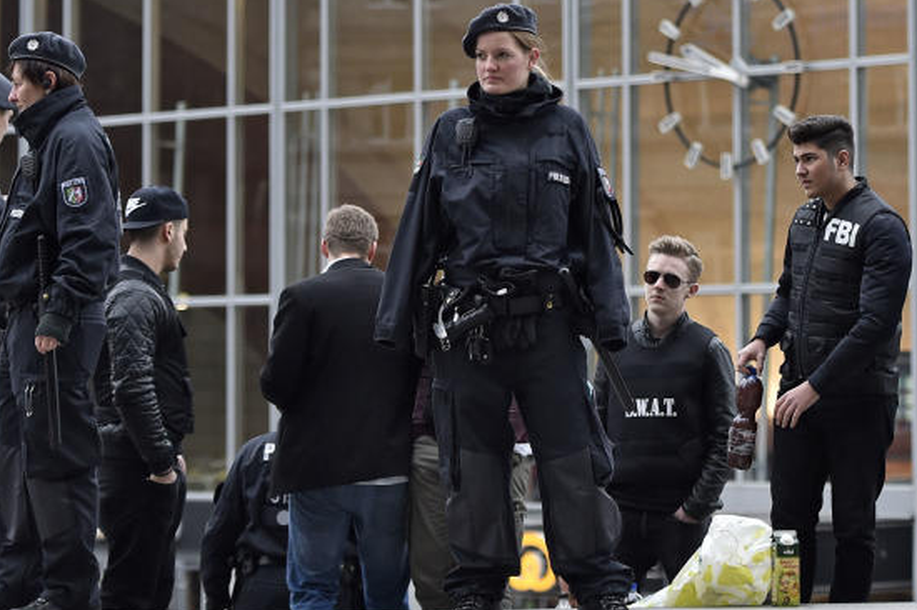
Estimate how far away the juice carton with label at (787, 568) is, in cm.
999.2
